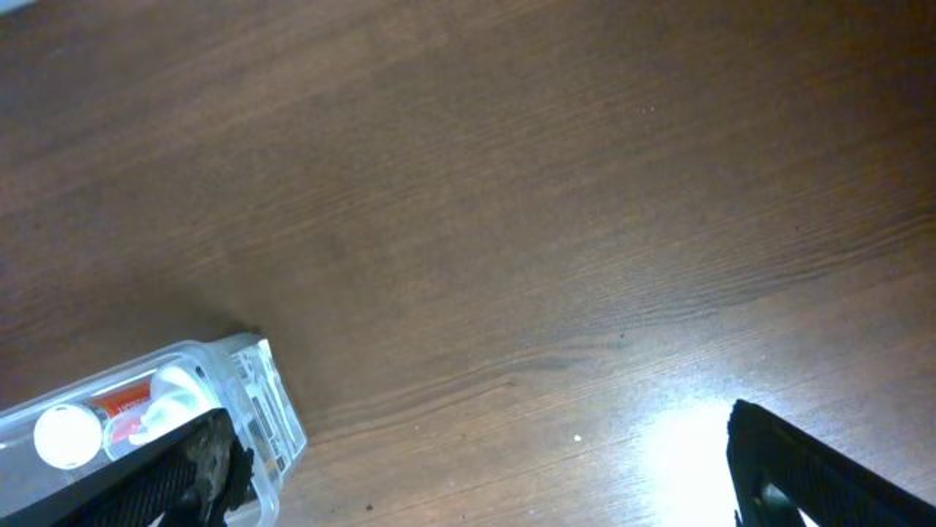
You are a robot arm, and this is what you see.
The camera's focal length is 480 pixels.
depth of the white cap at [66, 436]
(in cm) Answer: 25.0 centimeters from the camera.
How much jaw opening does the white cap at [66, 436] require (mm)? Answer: Somewhere near 36 millimeters.
